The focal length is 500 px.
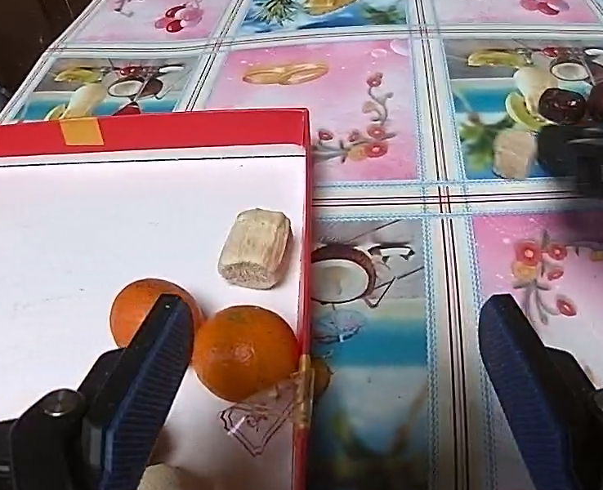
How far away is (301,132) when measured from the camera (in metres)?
0.23

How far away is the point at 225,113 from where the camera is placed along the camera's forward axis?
232 millimetres

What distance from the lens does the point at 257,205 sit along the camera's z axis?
0.23m

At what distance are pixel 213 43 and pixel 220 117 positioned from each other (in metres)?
0.13

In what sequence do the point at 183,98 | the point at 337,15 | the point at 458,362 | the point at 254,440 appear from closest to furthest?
the point at 254,440 → the point at 458,362 → the point at 183,98 → the point at 337,15

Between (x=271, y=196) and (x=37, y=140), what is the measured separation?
140 mm

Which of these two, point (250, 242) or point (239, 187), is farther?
point (239, 187)

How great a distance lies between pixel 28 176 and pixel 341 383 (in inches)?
8.13

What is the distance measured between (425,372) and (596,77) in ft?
0.70

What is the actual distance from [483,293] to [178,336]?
0.12 metres

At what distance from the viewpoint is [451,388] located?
0.17 m

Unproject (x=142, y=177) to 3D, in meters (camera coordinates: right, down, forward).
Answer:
(-0.082, -0.033, 0.248)

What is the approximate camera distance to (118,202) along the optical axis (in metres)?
0.24

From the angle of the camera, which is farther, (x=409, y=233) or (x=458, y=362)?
(x=409, y=233)

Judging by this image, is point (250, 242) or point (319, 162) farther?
point (319, 162)

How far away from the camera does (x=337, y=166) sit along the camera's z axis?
0.24 metres

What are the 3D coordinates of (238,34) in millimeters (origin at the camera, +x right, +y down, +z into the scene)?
(-47, -149, 338)

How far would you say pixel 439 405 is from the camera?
0.542 feet

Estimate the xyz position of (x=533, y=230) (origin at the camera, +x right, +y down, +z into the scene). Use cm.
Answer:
(10.0, -0.4, 20.2)

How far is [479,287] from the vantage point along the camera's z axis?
0.19m

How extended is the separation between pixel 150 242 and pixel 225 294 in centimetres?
4.7

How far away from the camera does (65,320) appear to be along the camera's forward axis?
0.20m

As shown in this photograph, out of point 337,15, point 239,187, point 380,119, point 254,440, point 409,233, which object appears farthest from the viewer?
point 337,15
